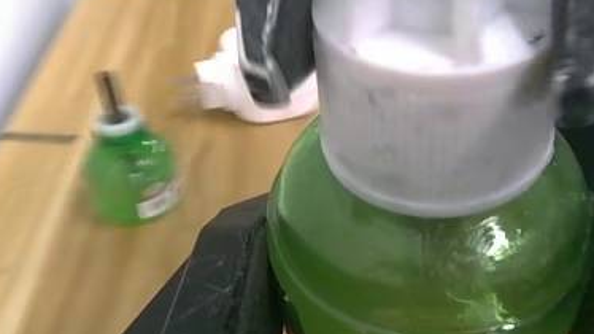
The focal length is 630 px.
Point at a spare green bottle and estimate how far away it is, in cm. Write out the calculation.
Position in the image: (129, 167)
Opposite edges: (104, 70), (142, 223)
Size in pixels = √((142 − 104)² + (223 − 70)²) = 158 px
True size ≈ 8.0 cm
Depth = focal length × true size ÷ size in pixels = 630 × 8.0 ÷ 158 = 31.9 cm
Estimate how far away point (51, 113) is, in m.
0.397
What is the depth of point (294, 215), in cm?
7.1
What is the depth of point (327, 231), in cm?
6.8
